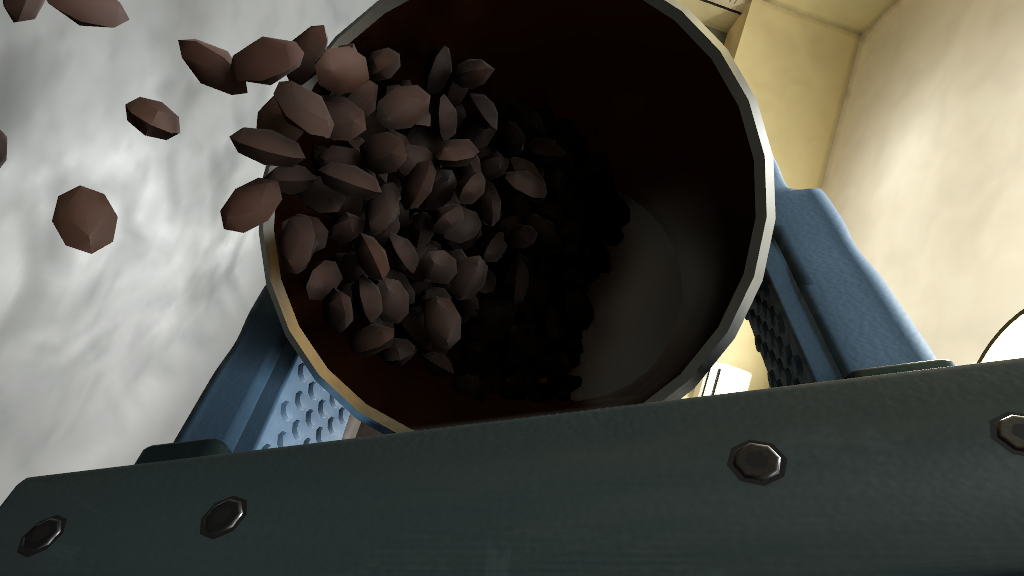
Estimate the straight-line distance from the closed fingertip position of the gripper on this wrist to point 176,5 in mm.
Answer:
100

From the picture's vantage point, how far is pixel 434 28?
114mm

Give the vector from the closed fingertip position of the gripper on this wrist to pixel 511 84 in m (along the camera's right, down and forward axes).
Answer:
(-0.006, -0.023, -0.013)

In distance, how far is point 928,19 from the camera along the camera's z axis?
4.57 metres

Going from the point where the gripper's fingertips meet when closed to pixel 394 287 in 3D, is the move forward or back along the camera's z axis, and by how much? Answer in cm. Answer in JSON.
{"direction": "back", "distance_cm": 3.4}

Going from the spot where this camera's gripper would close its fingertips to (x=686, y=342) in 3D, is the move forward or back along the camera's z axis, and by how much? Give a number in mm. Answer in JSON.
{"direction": "back", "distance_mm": 26}

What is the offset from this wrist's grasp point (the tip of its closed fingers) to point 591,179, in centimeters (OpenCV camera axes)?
(1.2, -0.6, 0.3)

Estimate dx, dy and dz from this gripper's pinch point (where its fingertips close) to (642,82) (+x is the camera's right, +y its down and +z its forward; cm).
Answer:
(1.7, -1.8, -2.9)

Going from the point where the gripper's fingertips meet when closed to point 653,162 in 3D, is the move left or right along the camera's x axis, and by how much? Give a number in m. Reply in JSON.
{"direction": "right", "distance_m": 0.026}

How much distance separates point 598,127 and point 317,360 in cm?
8.7

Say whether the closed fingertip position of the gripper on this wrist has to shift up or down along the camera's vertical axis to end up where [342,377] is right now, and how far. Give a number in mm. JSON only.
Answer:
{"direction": "down", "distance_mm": 32}

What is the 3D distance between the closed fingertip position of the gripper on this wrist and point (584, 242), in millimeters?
19

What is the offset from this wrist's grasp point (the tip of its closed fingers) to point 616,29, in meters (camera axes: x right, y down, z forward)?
(0.011, -0.023, -0.041)

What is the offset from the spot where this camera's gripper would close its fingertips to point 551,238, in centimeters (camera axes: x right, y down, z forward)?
(0.2, 0.9, -1.8)

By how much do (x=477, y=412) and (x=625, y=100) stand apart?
6.8 centimetres

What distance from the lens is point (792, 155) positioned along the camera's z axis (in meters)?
5.38

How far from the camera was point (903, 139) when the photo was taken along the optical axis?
433.8 centimetres

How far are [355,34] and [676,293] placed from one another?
0.12 m

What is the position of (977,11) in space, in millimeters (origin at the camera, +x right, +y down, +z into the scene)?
(2749, -1633, 4006)

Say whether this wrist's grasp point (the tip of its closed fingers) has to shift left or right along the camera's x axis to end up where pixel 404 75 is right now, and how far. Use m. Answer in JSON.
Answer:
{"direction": "left", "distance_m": 0.025}
